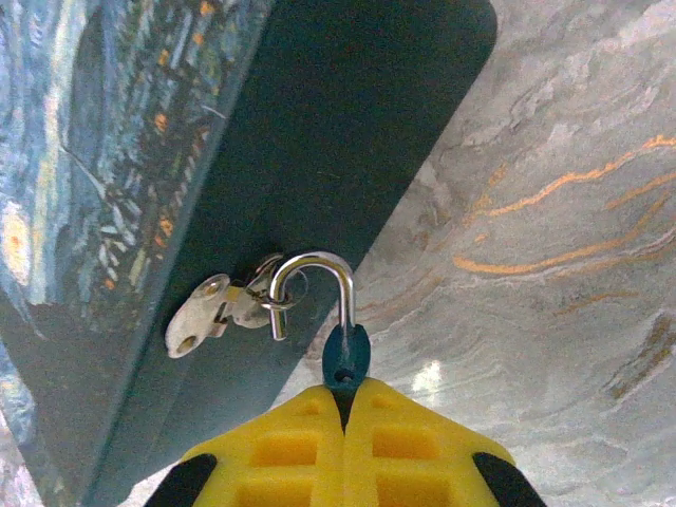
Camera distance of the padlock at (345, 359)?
Looks like 9.7 centimeters.
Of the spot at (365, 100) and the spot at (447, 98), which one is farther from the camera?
The more distant is the spot at (447, 98).
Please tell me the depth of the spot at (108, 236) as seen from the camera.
I'd say 8.3 centimeters.
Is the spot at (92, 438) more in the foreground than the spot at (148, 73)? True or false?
false
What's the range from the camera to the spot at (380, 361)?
13.6 centimeters from the camera.
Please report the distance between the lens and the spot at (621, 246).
Somewhere near 9.5 centimeters.
